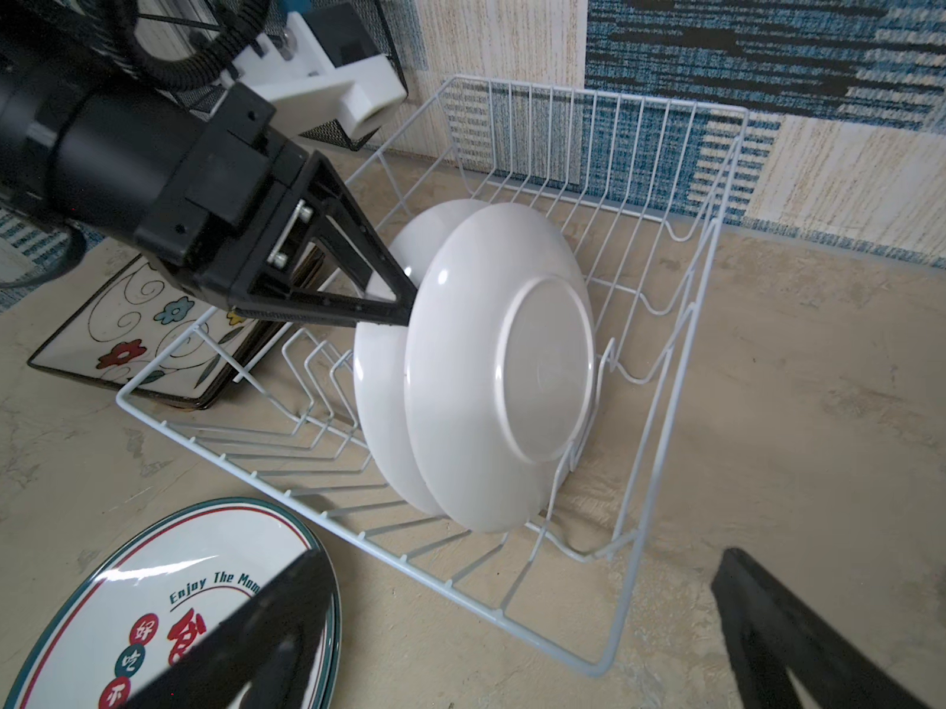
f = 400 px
Operator: Distance the end effector must still advance to draw level with the round white plate at (500, 331)? Use centimeters. Roughly is fine.
Robot: 14
Operator: distance left right from fingers to the round white plate at (500, 331)? Use centimeters. Roughly is fine. Use signs: + is right.
Robot: -1
